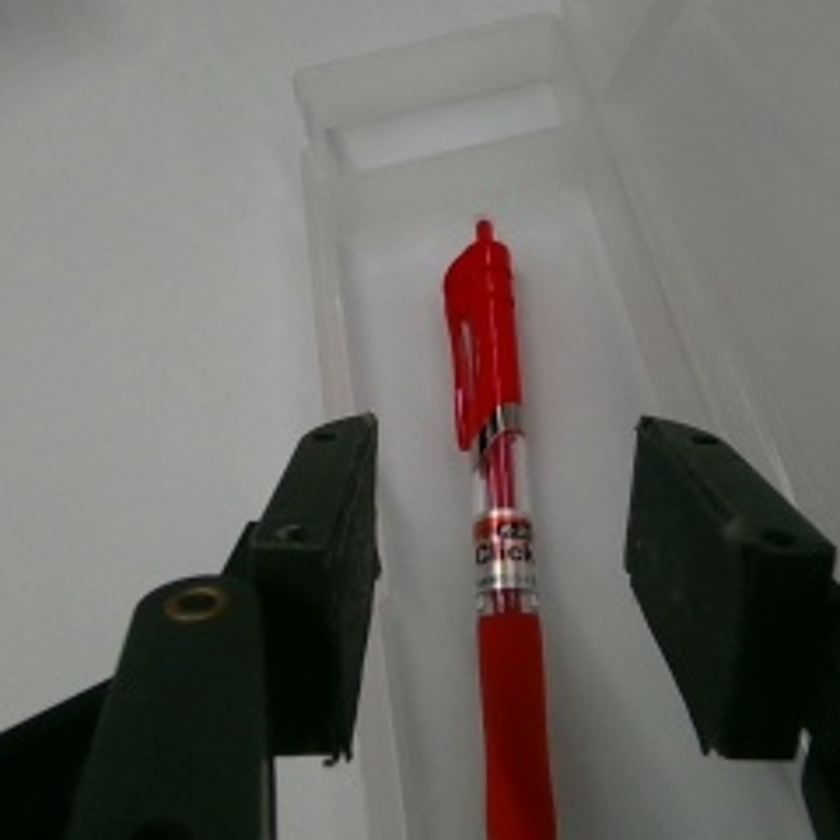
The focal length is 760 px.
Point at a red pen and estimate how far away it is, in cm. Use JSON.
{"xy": [477, 274], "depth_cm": 17.3}
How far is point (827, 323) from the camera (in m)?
0.17
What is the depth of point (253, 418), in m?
0.18
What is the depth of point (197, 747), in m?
0.05
